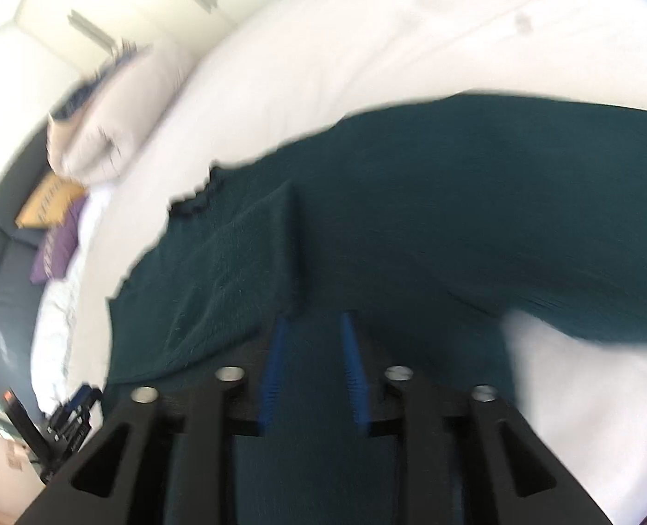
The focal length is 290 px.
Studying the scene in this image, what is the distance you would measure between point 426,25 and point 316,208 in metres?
0.274

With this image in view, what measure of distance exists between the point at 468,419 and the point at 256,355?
7.0 centimetres

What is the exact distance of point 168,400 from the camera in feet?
0.225

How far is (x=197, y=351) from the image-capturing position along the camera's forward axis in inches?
8.63

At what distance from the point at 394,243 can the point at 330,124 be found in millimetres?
158

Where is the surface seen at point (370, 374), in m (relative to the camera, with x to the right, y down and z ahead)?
(0.014, 0.034, 0.083)

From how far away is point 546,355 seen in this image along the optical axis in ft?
0.325

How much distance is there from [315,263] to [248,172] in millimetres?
159

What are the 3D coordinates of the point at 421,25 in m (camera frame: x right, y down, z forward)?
(0.121, -0.282, 0.240)

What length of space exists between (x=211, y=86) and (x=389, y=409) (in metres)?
0.867

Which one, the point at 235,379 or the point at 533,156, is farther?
the point at 533,156

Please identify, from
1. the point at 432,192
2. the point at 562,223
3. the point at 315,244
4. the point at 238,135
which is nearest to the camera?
the point at 562,223

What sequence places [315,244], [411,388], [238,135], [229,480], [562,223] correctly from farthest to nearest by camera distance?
[238,135] → [315,244] → [562,223] → [411,388] → [229,480]

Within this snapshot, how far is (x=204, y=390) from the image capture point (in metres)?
0.071

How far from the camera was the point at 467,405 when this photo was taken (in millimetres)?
67

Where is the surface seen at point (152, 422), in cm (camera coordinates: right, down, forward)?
(-4.5, 4.3, 5.7)

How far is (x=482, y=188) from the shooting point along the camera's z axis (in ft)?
0.458

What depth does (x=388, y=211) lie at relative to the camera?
17.1 cm

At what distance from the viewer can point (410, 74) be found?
8.70 inches

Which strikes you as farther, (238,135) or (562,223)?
(238,135)

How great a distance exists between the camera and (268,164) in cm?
26.8

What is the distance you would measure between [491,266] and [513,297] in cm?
2.0

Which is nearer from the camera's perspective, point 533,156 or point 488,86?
point 533,156
